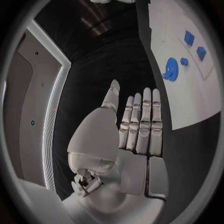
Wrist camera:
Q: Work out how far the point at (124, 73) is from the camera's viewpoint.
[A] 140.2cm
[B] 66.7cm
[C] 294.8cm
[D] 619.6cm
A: B
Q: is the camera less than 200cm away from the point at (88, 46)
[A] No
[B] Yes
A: B
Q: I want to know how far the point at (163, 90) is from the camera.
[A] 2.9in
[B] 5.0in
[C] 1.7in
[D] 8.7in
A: D
